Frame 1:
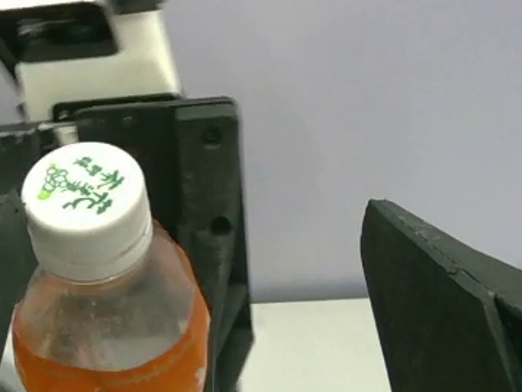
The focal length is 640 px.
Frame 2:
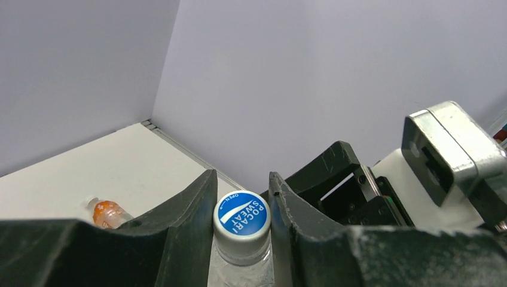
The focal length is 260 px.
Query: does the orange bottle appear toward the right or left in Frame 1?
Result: left
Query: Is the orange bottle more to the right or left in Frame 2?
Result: left
